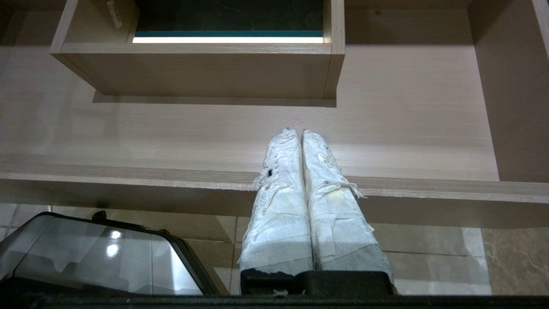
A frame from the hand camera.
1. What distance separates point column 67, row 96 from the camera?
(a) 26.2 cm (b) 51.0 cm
b
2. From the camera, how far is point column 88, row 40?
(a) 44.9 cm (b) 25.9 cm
a
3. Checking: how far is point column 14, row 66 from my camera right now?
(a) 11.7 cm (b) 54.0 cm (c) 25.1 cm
b
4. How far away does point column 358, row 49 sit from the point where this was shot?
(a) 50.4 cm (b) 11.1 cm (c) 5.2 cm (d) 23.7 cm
a
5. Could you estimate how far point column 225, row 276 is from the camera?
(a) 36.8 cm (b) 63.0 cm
b
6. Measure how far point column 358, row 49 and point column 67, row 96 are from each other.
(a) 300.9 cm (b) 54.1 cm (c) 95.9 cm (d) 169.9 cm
b
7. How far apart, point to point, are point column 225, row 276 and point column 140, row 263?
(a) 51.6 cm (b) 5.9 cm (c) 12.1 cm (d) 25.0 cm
d
